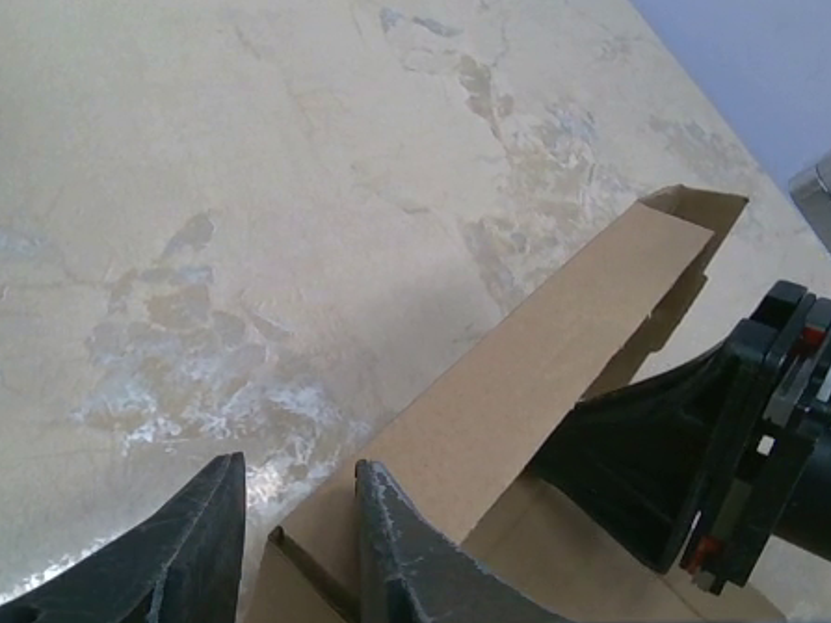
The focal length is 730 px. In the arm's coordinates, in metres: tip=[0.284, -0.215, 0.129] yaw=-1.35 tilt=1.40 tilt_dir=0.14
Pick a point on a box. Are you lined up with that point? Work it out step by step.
Box: pixel (610, 307)
Spot straight below the gripper: (165, 600)
Error right in the picture: about 0.096 m
Error up in the picture: about 0.067 m
Picture right, in the arm's axes = (cos(yaw), sin(yaw)) = (cos(-1.35), sin(-1.35)) = (0.219, -0.976)
Picture up, in the arm's axes = (-sin(yaw), cos(yaw)) = (0.976, 0.219)
Move = error right * picture right + error up * picture up = 0.096 * (0.219, -0.976) + 0.067 * (0.976, 0.219) = (0.086, -0.079) m
Target = tip + move = (0.284, -0.215) + (0.086, -0.079) = (0.370, -0.294) m
Distance to move = sqrt(0.086^2 + (-0.079)^2) = 0.117 m
Lined up (within 0.02 m)? 0.117 >= 0.02, so no
